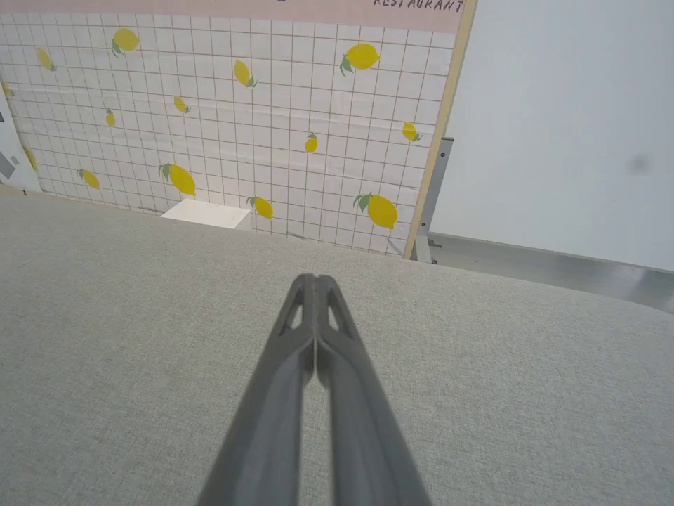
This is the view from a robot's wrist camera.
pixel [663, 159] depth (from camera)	90.5 cm
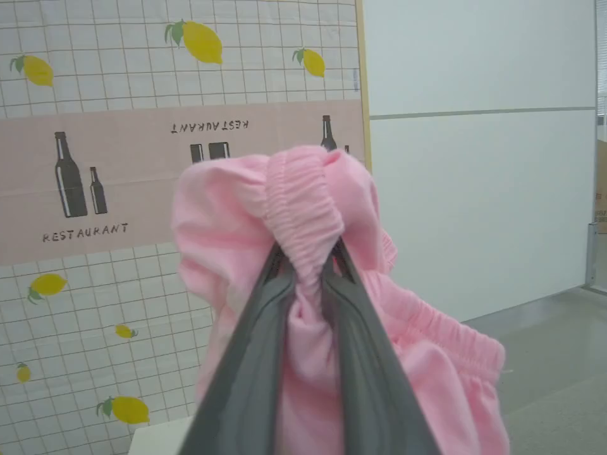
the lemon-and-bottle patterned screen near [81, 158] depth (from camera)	45.6 cm
